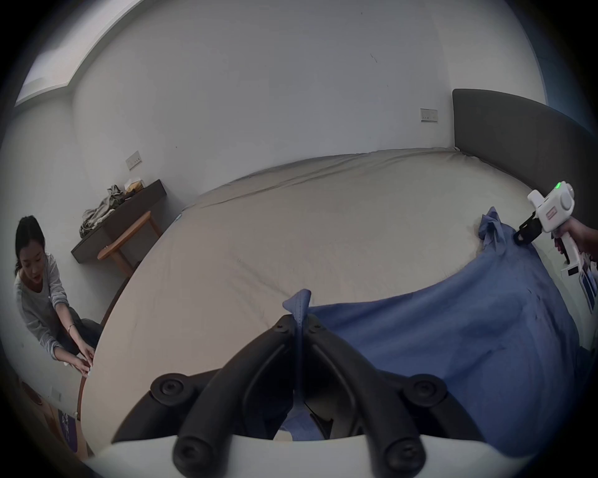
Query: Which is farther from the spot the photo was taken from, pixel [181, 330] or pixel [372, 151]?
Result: pixel [372, 151]
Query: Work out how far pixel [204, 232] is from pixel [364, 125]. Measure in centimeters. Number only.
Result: 107.5
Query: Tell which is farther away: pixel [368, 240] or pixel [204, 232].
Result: pixel [204, 232]
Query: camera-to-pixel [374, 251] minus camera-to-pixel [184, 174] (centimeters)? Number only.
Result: -66.7
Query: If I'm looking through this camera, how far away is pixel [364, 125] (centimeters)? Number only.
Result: 91.4
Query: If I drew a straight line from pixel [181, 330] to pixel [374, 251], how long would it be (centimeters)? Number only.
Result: 44.8
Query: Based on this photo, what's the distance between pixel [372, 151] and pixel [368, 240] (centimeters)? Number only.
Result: 92.0
